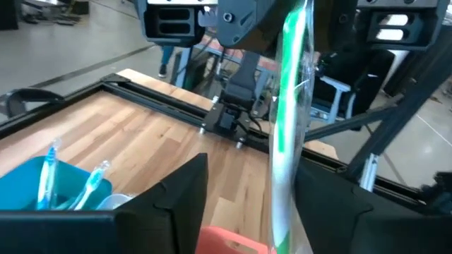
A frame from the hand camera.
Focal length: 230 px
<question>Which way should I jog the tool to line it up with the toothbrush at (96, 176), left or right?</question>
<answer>Left.</answer>
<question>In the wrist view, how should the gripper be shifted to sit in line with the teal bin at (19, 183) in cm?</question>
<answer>Left: 29.8 centimeters; down: 12.2 centimeters.</answer>
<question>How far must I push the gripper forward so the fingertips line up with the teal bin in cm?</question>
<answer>About 17.0 centimeters.</answer>
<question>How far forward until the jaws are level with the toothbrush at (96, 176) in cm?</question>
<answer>About 17.7 centimeters.</answer>
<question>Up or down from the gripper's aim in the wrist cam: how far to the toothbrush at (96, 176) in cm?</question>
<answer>Down: 11.5 centimeters.</answer>
